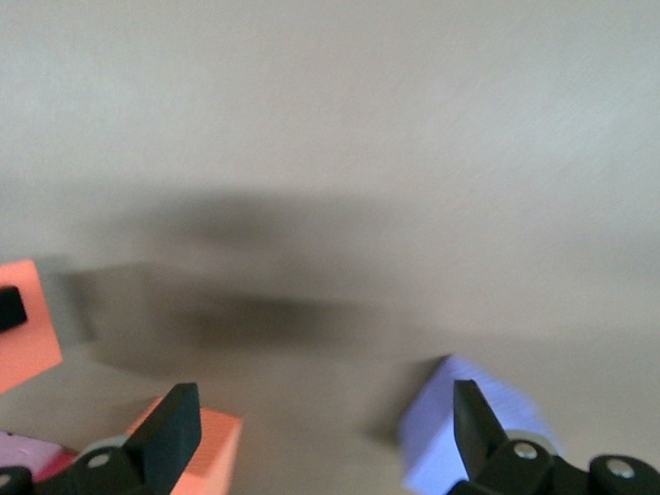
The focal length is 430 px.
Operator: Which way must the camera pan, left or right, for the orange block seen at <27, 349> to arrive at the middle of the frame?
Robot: Left.
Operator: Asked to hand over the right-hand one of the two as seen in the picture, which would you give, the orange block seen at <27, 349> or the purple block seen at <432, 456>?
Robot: The purple block.
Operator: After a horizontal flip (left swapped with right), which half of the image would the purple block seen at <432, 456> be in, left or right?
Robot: Left.
